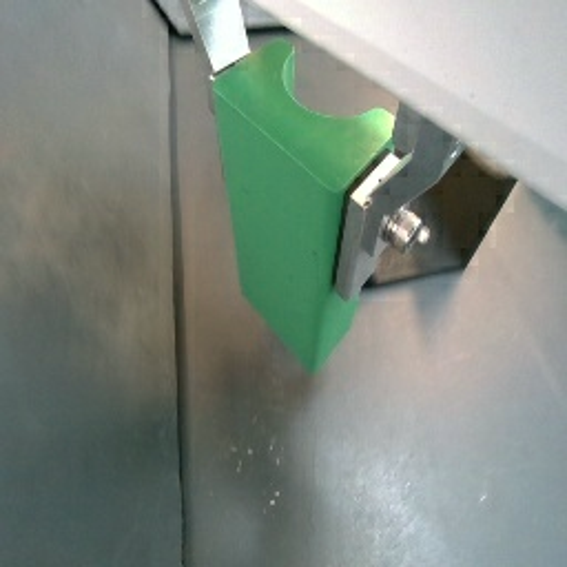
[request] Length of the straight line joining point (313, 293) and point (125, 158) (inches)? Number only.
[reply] 7.4
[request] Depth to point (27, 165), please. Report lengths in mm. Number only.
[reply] 199
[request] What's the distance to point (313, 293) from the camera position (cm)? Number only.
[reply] 14.7
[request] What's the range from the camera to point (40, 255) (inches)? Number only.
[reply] 7.2
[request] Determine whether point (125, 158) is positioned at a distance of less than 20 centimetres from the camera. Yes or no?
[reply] no
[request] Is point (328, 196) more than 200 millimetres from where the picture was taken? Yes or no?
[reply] no
